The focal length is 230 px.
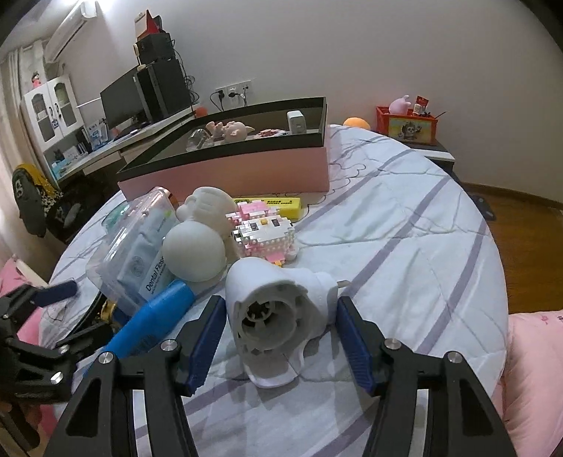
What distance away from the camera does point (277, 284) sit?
93 millimetres

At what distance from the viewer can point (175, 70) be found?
1.047m

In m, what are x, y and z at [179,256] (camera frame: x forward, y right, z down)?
(0.141, -0.068, 0.018)

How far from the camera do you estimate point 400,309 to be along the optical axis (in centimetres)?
11.1

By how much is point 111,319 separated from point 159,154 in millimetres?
302

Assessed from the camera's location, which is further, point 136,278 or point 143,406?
point 136,278

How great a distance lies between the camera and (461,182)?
1252mm

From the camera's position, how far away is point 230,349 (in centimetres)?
11.2

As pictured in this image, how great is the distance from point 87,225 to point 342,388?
41.3 cm

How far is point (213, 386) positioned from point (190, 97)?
61.92 inches

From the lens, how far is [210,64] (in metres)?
1.122

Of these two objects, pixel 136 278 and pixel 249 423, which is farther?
pixel 136 278

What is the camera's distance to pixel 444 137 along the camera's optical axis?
1.113 m

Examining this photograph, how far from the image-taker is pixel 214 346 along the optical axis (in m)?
0.088

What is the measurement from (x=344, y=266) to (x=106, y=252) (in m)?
0.158

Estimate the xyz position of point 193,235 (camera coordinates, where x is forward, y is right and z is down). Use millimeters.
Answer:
(144, -58, 4)

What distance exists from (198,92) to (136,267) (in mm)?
1544

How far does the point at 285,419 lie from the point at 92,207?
6.574ft

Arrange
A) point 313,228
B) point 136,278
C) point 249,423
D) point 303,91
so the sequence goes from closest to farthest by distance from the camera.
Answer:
point 249,423 < point 136,278 < point 313,228 < point 303,91

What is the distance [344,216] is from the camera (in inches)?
7.09

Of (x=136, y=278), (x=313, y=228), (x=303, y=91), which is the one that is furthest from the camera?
(x=303, y=91)

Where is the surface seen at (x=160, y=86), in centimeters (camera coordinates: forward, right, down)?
(97.8, -67.3, -81.6)

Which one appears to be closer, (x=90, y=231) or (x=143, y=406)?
(x=143, y=406)
